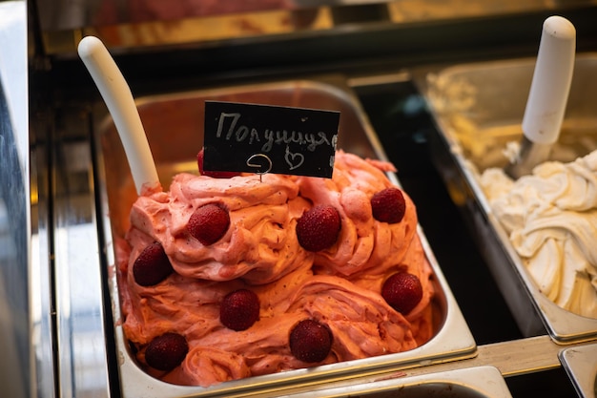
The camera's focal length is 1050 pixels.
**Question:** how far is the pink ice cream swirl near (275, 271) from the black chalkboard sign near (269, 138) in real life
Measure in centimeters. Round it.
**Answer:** 8

